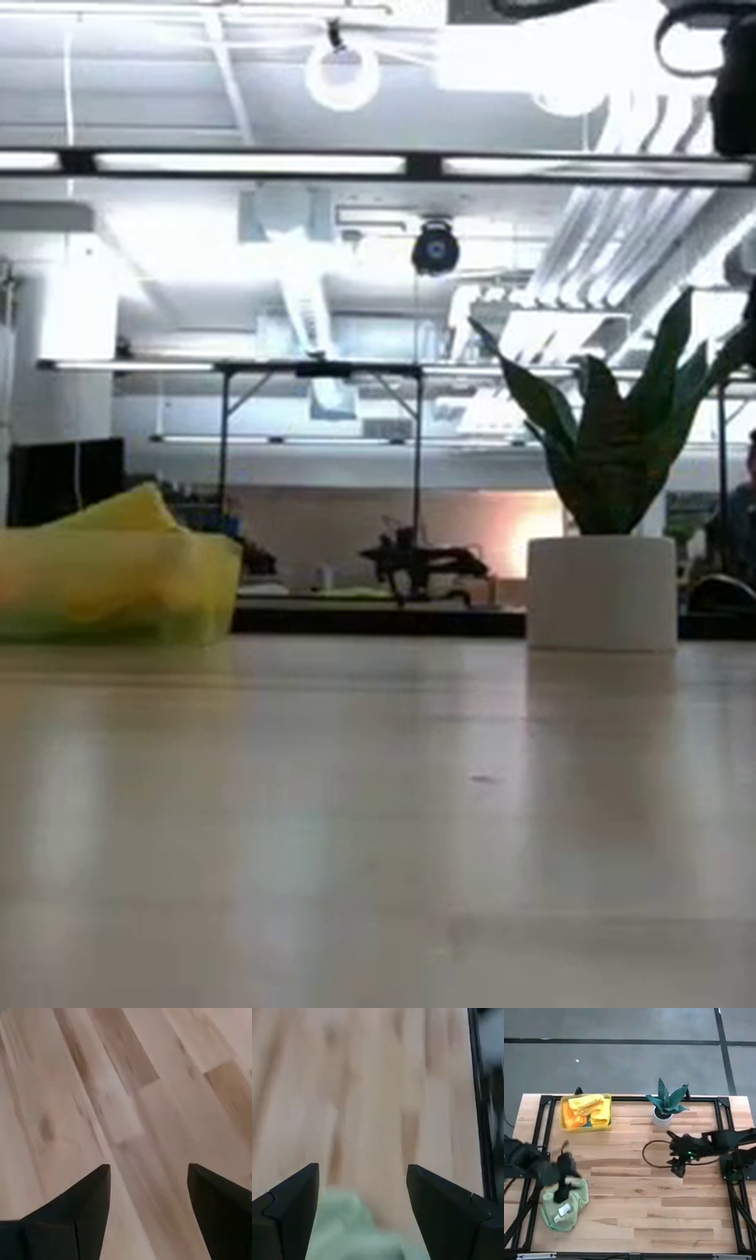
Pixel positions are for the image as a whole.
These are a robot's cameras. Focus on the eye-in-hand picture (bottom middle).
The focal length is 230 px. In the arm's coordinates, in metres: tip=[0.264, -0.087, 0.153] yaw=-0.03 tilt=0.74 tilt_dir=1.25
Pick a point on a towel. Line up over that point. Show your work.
Towel: pixel (339, 1226)
Spot straight below the gripper: (318, 1201)
Offset right in the picture ~ 0.027 m
Offset up in the picture ~ -0.028 m
Picture right, in the arm's axes = (cos(yaw), sin(yaw)) = (cos(-0.03), sin(-0.03)) = (1.000, -0.030)
Picture up, in the arm's axes = (-sin(yaw), cos(yaw)) = (0.030, 1.000)
Move = offset right * picture right + offset up * picture up = 0.027 * (1.000, -0.030) + (-0.028) * (0.030, 1.000) = (0.026, -0.029) m
New position = tip + move = (0.264, -0.087) + (0.026, -0.029) = (0.290, -0.116) m
Length of the move = sqrt(0.026**2 + (-0.029)**2) = 0.039 m
Lined up before the move (within 0.02 m)? 0.039 >= 0.02, so no
